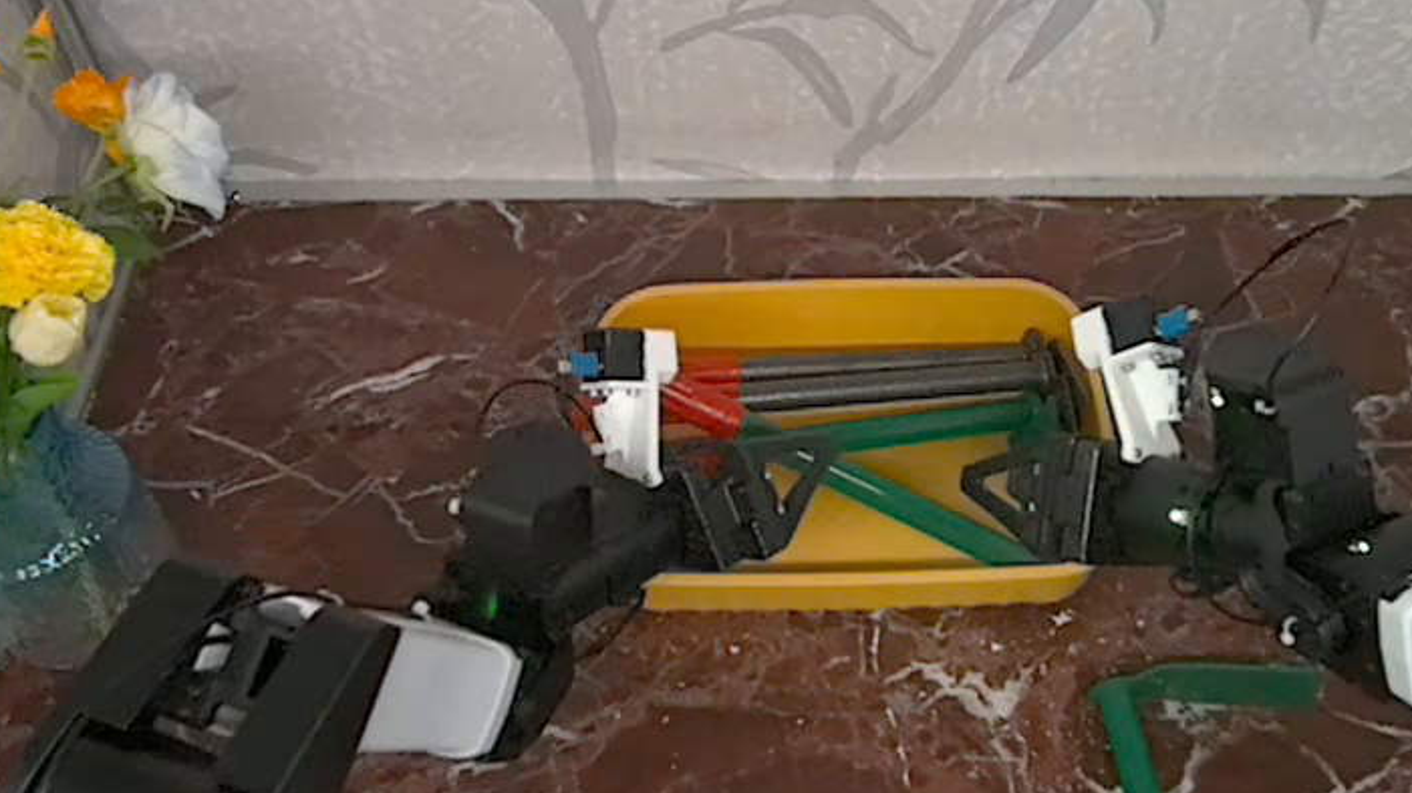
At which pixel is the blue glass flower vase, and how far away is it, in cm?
(25, 520), 89.1 cm
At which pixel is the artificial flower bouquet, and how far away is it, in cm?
(39, 250), 77.2 cm
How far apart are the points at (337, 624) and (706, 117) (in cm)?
74.5
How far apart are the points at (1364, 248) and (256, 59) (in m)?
0.901
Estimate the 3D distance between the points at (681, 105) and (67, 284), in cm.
54.9
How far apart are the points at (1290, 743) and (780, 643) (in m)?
0.328
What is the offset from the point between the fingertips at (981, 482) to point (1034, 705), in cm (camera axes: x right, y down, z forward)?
4.4, 15.2, 8.1
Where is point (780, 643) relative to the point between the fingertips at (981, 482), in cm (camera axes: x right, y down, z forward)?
-11.8, 11.8, 11.1
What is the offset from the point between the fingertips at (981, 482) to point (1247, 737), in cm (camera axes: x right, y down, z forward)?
17.6, 16.8, 6.8
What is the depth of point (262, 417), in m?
1.099
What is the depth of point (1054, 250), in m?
1.202
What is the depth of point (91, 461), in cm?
91.3
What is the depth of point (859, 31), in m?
1.163
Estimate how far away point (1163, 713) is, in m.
0.938
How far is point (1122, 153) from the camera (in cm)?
125.4
